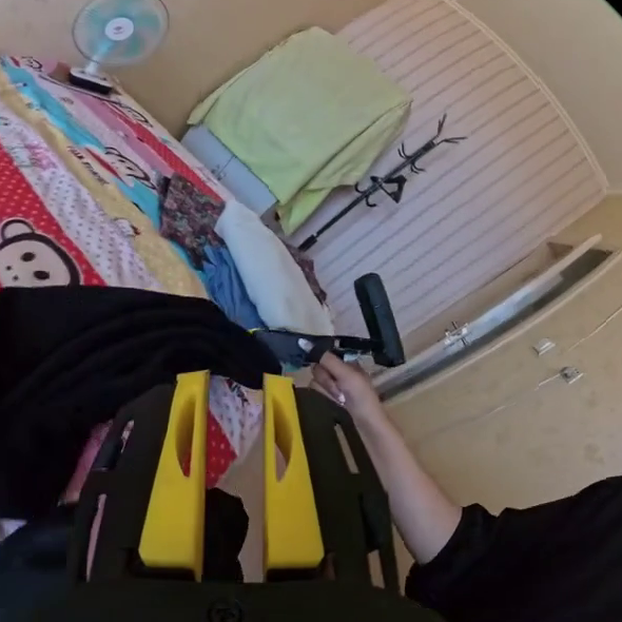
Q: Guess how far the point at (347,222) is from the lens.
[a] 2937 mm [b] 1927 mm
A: [b]
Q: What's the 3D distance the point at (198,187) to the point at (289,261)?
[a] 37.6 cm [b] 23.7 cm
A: [a]
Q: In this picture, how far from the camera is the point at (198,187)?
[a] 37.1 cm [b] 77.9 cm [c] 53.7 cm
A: [b]
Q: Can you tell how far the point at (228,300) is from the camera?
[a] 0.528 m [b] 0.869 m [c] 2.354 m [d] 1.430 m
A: [a]
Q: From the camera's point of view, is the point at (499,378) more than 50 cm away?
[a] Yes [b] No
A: [a]
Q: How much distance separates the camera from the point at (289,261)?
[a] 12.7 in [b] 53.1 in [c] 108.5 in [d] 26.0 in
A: [d]
